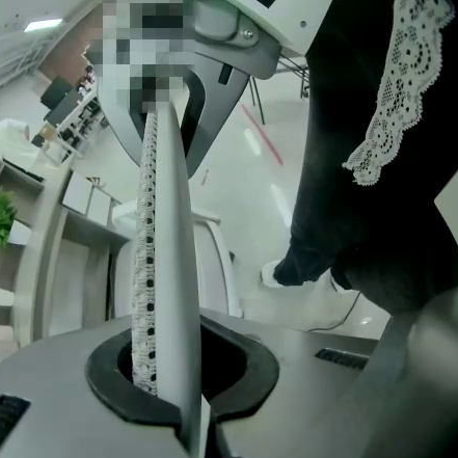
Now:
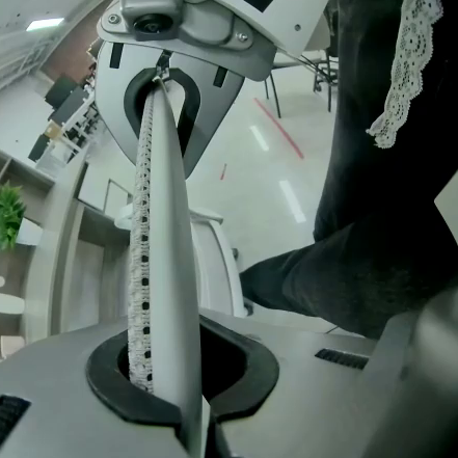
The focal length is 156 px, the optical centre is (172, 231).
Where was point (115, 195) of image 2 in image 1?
[98, 200]
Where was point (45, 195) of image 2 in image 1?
[35, 199]
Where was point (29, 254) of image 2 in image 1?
[20, 253]
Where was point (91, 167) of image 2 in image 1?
[76, 174]
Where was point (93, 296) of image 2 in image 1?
[79, 293]
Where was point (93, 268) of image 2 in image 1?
[79, 266]
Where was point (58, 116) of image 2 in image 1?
[53, 117]
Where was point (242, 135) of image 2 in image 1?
[226, 141]
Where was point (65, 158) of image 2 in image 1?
[60, 158]
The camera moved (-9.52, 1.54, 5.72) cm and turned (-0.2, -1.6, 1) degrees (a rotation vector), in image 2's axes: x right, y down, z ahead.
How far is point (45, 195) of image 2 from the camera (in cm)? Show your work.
Same point in image 1: (35, 199)
Lens distortion: too large to triangulate
Estimated depth ≈ 75.3 cm
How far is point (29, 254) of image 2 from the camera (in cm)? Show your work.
Same point in image 1: (20, 253)
Lens distortion: too large to triangulate
Estimated depth ≈ 59.1 cm
